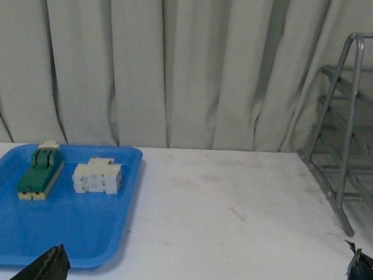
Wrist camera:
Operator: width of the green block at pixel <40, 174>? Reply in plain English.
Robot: The real-world width of the green block at pixel <40, 174> is close to 0.055 meters.
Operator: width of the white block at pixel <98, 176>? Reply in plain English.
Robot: The white block at pixel <98, 176> has a width of 0.083 meters.
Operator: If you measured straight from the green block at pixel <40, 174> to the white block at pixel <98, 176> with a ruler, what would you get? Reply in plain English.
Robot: From the green block at pixel <40, 174> to the white block at pixel <98, 176> it is 0.106 meters.
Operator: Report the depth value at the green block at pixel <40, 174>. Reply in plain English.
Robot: The green block at pixel <40, 174> sits 0.604 meters from the camera.
